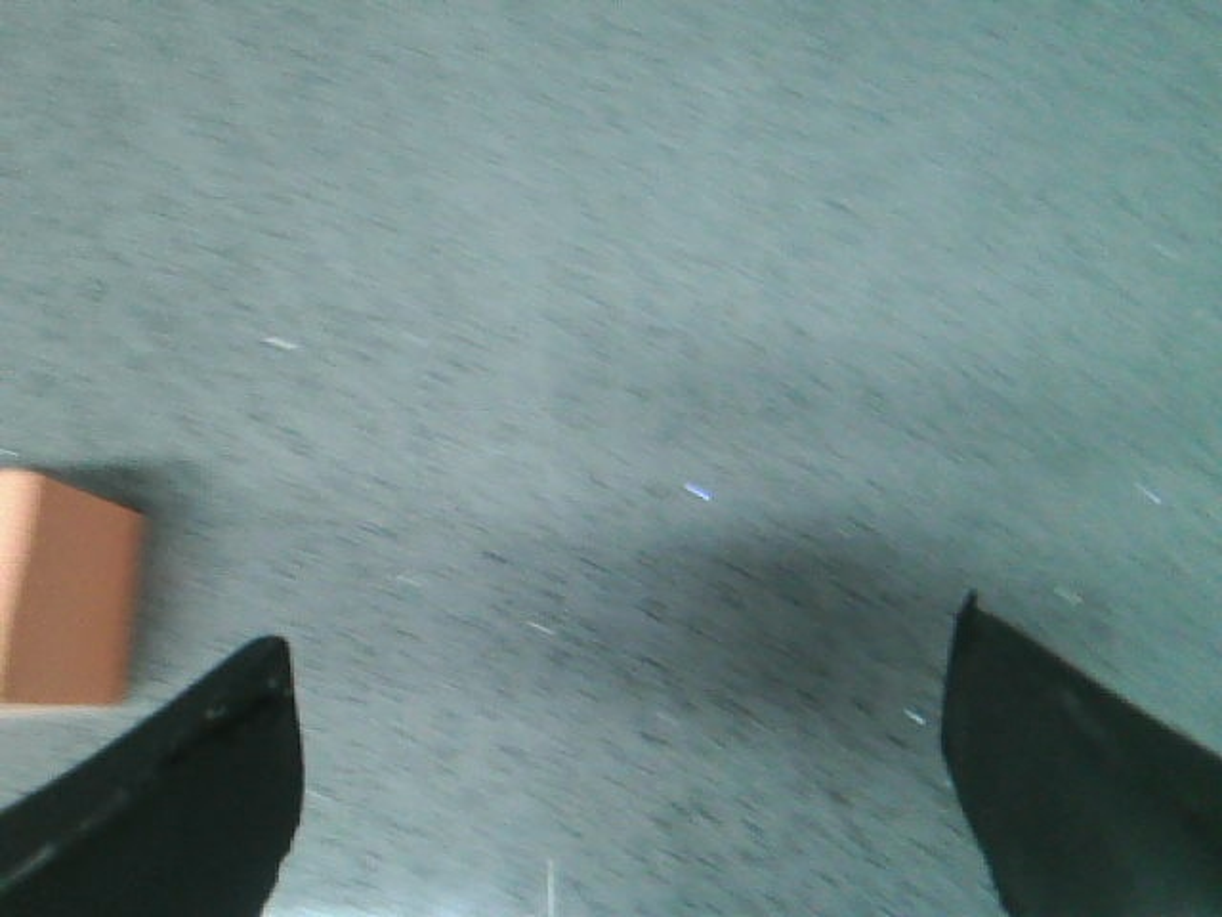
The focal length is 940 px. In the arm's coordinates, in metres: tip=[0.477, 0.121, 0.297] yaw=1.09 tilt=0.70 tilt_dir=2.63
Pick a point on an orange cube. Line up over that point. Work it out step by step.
Orange cube: at (69, 545)
Spot straight below the gripper: (614, 741)
Gap right in the image ≈ -0.147 m
Gap up in the image ≈ 0.052 m
Image right, in the arm's axes = (cos(yaw), sin(yaw)) = (cos(1.09), sin(1.09)) = (0.462, 0.887)
Image up, in the arm's axes = (-sin(yaw), cos(yaw)) = (-0.887, 0.462)
Move = gap right * image right + gap up * image up = -0.147 * (0.462, 0.887) + 0.052 * (-0.887, 0.462) = (-0.114, -0.106) m
Goal = tip + move = (0.477, 0.121) + (-0.114, -0.106) = (0.363, 0.015) m
Length of the move = sqrt((-0.114)^2 + (-0.106)^2) = 0.156 m
Lined up before moving (within 0.02 m)? 0.156 >= 0.02, so no
